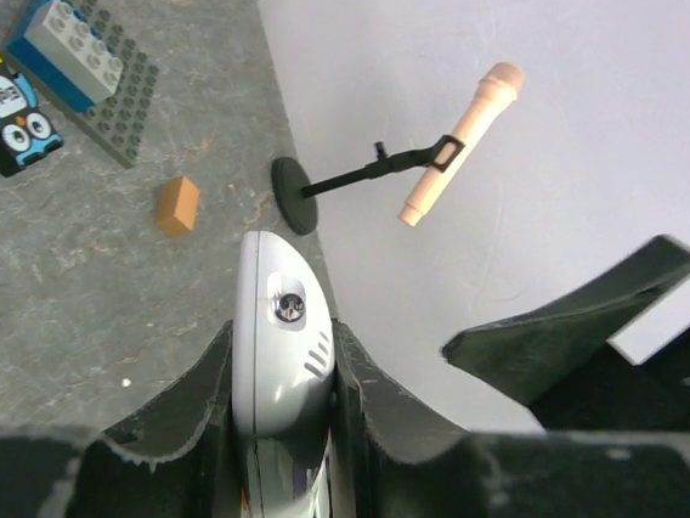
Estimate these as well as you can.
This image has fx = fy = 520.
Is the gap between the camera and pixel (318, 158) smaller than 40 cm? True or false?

False.

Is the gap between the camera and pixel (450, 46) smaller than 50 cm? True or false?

False.

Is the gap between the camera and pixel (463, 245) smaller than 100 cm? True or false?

True.

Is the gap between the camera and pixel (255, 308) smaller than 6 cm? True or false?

False.

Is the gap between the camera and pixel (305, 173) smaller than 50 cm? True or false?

False.

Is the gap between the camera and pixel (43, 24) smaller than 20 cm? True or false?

False.

